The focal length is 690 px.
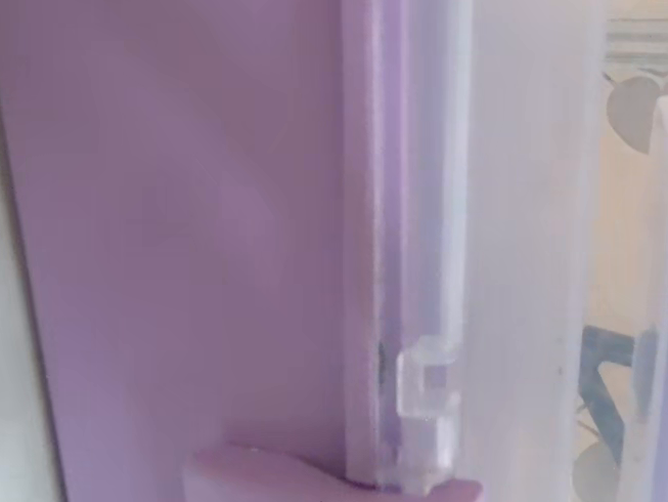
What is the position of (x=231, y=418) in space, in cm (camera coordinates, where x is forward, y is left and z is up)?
(11.2, 1.5, -2.5)

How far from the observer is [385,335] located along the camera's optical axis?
95mm

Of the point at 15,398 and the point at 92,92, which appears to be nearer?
the point at 92,92

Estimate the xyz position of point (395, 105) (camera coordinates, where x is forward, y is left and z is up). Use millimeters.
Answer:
(88, -8, 17)

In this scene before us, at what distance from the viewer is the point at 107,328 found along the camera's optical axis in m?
0.122

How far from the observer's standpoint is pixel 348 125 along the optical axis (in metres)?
0.090

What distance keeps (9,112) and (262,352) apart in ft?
0.184

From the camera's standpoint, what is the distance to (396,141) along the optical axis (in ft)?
0.291

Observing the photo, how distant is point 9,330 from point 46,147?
3.3 cm

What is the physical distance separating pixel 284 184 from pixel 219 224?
0.013 meters

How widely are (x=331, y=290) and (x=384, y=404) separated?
0.017 meters

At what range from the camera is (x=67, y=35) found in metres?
0.113

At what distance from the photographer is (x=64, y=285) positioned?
126mm

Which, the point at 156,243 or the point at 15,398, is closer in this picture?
the point at 156,243

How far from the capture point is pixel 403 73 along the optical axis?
0.087 m

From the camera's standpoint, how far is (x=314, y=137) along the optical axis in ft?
0.310

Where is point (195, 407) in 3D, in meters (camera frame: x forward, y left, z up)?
(0.116, 0.022, -0.024)

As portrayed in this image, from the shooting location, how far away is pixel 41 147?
0.121 meters

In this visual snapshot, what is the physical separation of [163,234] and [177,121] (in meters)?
0.017

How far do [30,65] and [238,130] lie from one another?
0.039m
